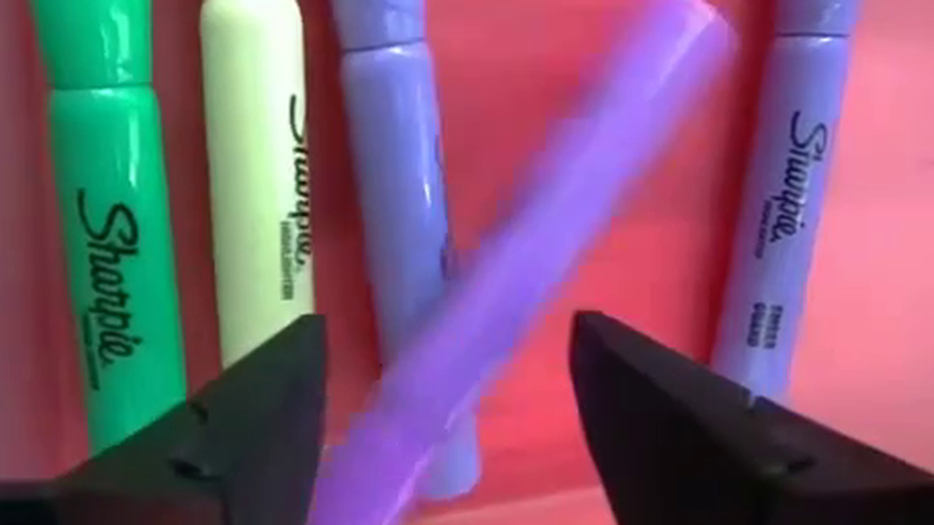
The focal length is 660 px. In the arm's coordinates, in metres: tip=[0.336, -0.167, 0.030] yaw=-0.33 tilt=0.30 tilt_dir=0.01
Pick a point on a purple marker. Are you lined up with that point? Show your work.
Purple marker: at (546, 246)
Going straight down, the gripper lands at: (447, 332)
Error right in the picture ~ 0.018 m
Error up in the picture ~ 0.015 m
Picture right, in the arm's axes = (cos(yaw), sin(yaw)) = (cos(-0.33), sin(-0.33)) = (0.946, -0.324)
Picture up, in the arm's axes = (-sin(yaw), cos(yaw)) = (0.324, 0.946)
Move = error right * picture right + error up * picture up = 0.018 * (0.946, -0.324) + 0.015 * (0.324, 0.946) = (0.022, 0.008) m
Goal = tip + move = (0.336, -0.167) + (0.022, 0.008) = (0.358, -0.159) m
Length of the move = sqrt(0.022**2 + 0.008**2) = 0.023 m
Lined up (within 0.02 m)? 0.023 >= 0.02, so no
